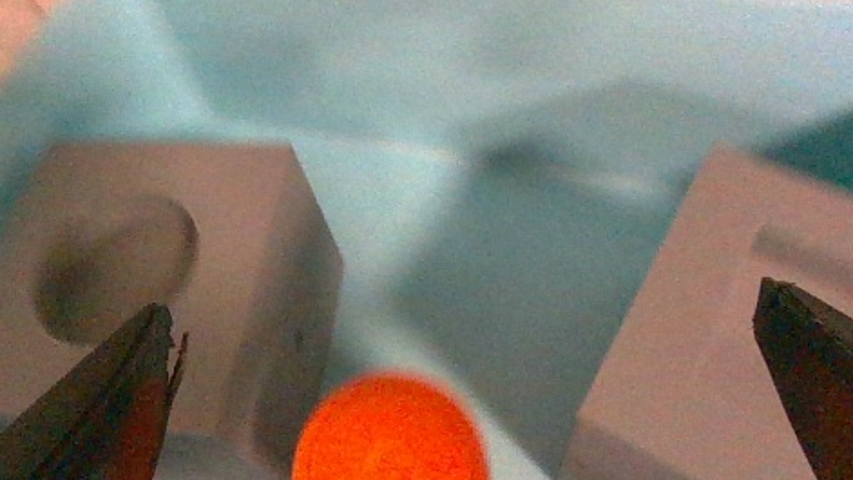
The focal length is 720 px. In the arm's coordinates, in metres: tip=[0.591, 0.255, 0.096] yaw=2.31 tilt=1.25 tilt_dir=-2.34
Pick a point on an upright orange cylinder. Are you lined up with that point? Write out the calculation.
Upright orange cylinder: at (393, 475)
Going straight down, the gripper lands at: (463, 476)
Offset right in the image ≈ -0.016 m
Offset up in the image ≈ 0.001 m
Image right, in the arm's axes = (cos(yaw), sin(yaw)) = (cos(2.31), sin(2.31)) = (-0.674, 0.739)
Image up, in the arm's axes = (-sin(yaw), cos(yaw)) = (-0.739, -0.674)
Move = offset right · image right + offset up · image up = -0.016 · (-0.674, 0.739) + 0.001 · (-0.739, -0.674) = (0.010, -0.012) m
Goal = tip + move = (0.591, 0.255) + (0.010, -0.012) = (0.601, 0.243) m
Length of the move = √(0.010² + (-0.012)²) = 0.016 m
Lined up (within 0.02 m)? 0.016 < 0.02, so yes
